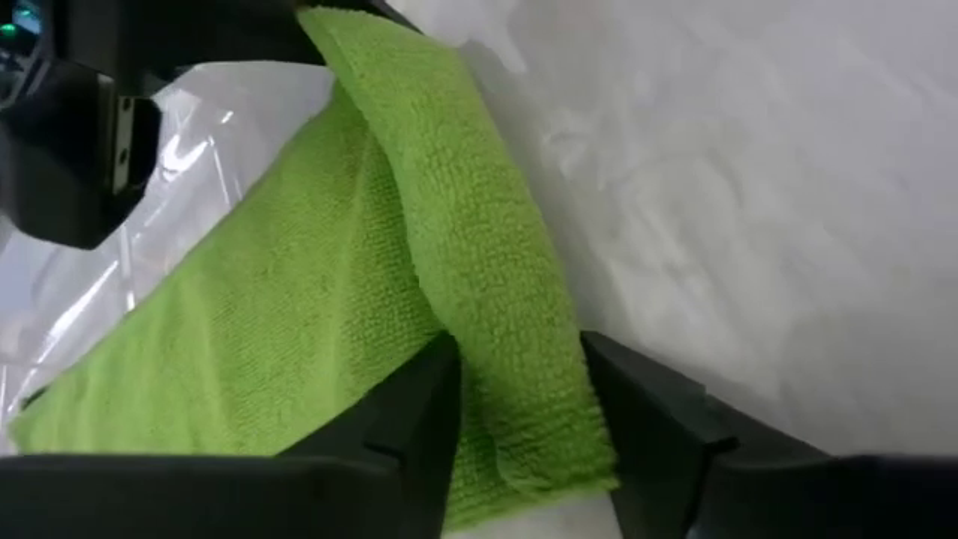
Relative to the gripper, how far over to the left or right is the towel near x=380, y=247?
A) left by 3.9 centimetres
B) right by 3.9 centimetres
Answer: A
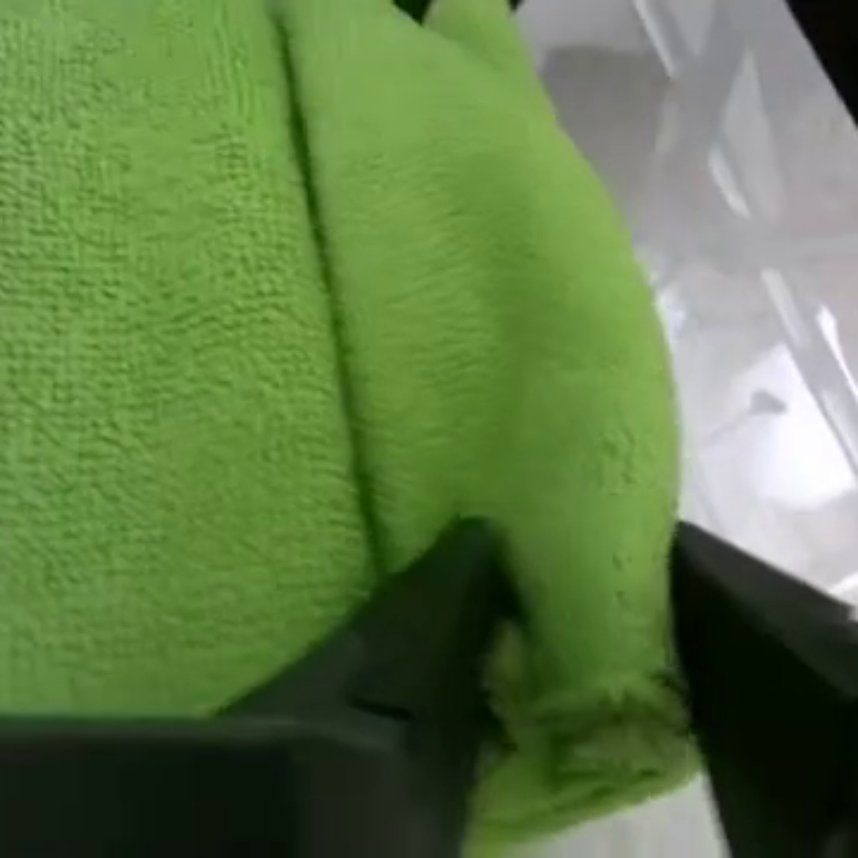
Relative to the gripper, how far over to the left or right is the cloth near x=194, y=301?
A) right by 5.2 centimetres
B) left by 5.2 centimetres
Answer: B
